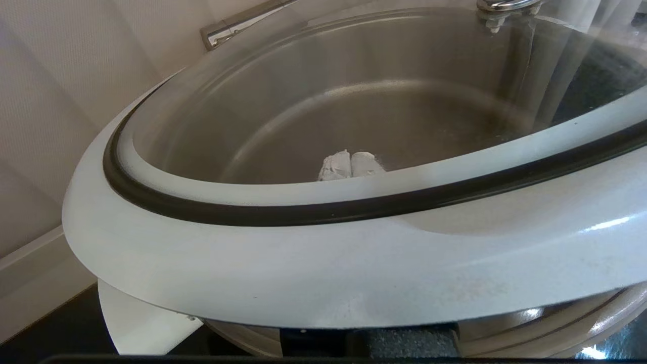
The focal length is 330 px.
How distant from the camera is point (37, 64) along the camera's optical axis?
0.272 m

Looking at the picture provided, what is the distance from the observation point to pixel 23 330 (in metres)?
0.292

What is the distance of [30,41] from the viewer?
26.4cm

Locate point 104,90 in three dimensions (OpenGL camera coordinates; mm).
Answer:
(-208, 92, -309)

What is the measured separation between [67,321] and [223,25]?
303 millimetres

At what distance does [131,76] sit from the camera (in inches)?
12.47

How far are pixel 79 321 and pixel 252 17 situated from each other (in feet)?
1.038

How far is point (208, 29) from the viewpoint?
31.9cm

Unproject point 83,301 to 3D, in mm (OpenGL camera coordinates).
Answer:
(-217, -103, -294)

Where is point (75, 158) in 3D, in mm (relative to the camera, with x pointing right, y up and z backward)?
(-244, 28, -321)

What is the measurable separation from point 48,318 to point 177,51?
275 millimetres

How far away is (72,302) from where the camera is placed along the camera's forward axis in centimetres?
29.8

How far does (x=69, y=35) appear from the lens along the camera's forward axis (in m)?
0.276

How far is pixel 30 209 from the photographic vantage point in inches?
12.46

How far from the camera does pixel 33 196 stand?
31.3 cm

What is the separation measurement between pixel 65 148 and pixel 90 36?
0.108m
